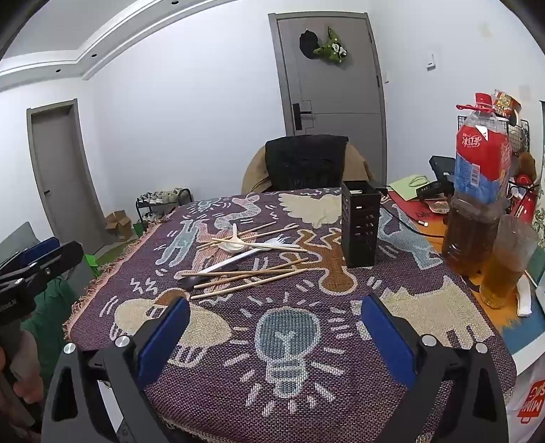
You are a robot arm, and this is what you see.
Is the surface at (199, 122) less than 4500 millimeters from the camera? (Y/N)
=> Y.
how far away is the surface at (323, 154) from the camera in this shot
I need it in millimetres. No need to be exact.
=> 752 millimeters.
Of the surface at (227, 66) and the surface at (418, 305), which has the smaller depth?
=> The surface at (418, 305).
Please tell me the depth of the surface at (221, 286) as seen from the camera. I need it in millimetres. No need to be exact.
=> 332 millimeters.
